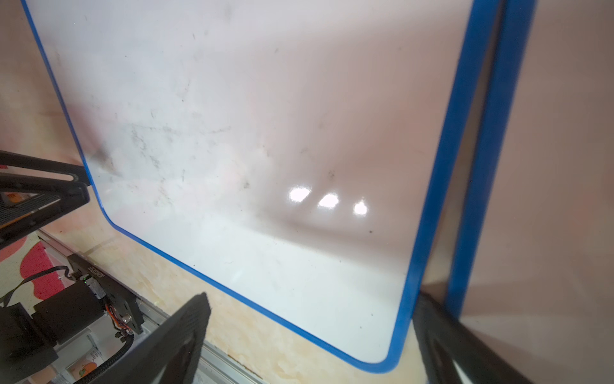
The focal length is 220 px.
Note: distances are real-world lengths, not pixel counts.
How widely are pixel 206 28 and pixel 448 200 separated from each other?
11.7 centimetres

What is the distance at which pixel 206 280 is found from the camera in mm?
173

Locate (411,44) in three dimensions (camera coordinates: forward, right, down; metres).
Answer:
(0.064, 0.032, -0.040)

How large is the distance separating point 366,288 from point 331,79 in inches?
3.48

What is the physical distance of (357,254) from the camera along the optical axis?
3.95 inches

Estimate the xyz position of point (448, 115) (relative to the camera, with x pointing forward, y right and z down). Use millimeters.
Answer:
(67, 44, -21)

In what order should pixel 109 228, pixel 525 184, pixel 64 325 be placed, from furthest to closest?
pixel 64 325 > pixel 109 228 > pixel 525 184

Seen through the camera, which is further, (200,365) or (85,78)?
(200,365)

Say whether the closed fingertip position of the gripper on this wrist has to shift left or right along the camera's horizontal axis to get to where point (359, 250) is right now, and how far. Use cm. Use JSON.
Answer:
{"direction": "right", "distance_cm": 2.4}

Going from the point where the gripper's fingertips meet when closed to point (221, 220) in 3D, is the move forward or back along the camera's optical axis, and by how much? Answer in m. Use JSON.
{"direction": "forward", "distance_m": 0.040}

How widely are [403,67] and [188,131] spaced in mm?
110

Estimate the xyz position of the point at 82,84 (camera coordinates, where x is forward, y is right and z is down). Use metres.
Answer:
(0.155, -0.162, -0.070)

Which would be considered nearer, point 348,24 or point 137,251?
point 348,24

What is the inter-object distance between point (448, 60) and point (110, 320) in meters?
0.483

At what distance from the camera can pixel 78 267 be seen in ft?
1.112

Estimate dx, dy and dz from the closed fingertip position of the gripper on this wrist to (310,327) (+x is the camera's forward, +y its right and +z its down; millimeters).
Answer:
(39, 2, 31)

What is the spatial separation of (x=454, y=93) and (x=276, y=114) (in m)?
0.064

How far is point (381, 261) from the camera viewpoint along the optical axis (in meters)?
0.096

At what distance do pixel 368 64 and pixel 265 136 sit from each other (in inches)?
2.00

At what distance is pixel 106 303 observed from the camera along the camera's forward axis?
0.312 m

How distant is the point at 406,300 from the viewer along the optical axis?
0.316 ft

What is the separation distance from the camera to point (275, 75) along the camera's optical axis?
86 mm

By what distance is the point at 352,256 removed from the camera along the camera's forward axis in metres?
0.102

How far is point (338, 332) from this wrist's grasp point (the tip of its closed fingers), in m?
0.043

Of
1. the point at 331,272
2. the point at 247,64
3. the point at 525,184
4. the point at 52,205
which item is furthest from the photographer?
the point at 52,205

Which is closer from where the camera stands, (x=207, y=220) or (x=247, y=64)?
(x=247, y=64)

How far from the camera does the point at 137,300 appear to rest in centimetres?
28.2
